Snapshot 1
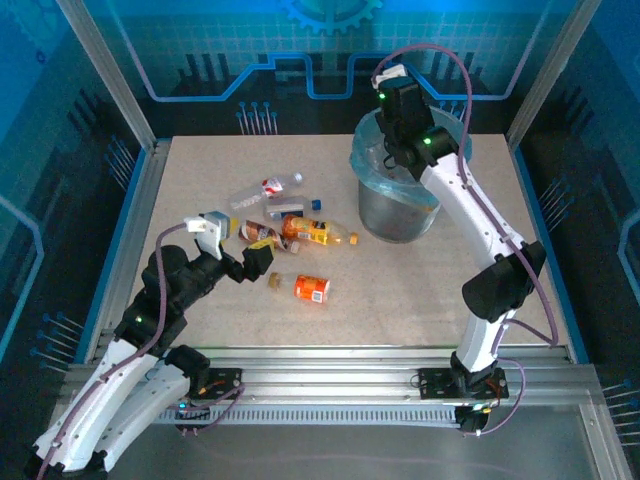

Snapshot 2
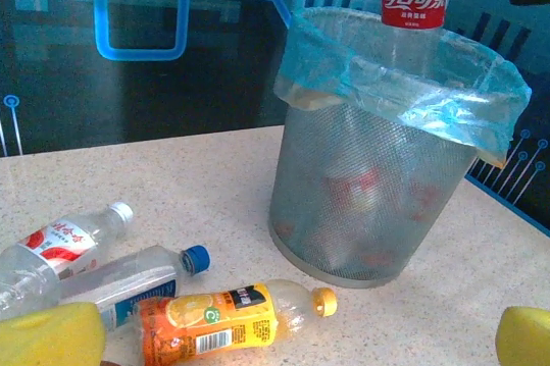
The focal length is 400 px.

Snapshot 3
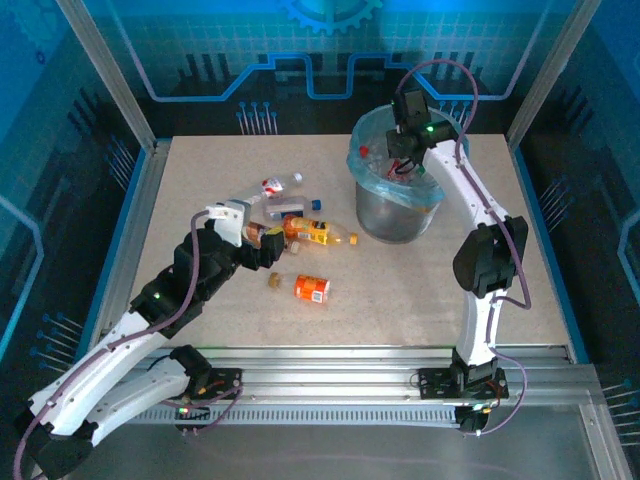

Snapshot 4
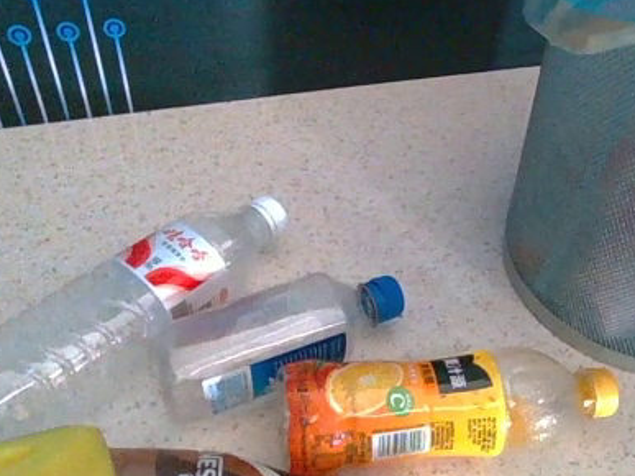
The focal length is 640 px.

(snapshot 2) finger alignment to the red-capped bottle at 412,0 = Right by 4.1 in, up by 2.2 in.
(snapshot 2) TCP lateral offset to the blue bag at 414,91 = Right by 3.7 in.
